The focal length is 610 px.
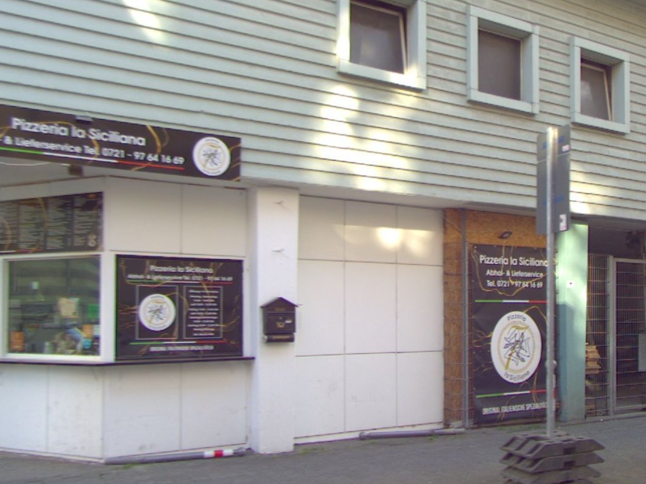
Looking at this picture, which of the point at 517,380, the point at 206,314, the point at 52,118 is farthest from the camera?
the point at 517,380

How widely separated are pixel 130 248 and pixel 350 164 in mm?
2626

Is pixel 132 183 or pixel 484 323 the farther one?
pixel 484 323

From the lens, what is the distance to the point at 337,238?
25.8 feet

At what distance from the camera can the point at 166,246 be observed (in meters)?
6.95

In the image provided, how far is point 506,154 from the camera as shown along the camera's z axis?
8.32 m

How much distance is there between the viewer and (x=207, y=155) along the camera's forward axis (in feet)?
21.5

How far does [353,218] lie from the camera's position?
7982 mm

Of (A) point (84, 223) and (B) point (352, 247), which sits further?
(B) point (352, 247)

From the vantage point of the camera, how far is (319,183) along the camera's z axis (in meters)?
7.50

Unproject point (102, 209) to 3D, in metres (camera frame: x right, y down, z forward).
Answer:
(-2.30, -0.31, 6.75)

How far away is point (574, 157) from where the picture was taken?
8.93m

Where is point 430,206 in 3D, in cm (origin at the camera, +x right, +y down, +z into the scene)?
(152, -47, 852)

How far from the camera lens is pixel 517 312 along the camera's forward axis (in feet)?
28.4

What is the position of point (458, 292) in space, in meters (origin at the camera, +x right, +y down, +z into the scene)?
(1.88, 0.67, 8.29)

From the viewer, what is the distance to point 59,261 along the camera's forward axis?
28.1ft

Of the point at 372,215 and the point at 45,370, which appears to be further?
the point at 372,215

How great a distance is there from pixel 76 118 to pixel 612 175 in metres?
7.43

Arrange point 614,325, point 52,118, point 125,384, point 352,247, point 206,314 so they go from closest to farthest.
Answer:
point 52,118 → point 125,384 → point 206,314 → point 352,247 → point 614,325

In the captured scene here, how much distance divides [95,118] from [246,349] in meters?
2.85

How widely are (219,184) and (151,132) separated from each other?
3.51 feet

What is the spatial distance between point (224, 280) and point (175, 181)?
1186 millimetres

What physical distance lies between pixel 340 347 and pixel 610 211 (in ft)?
15.9
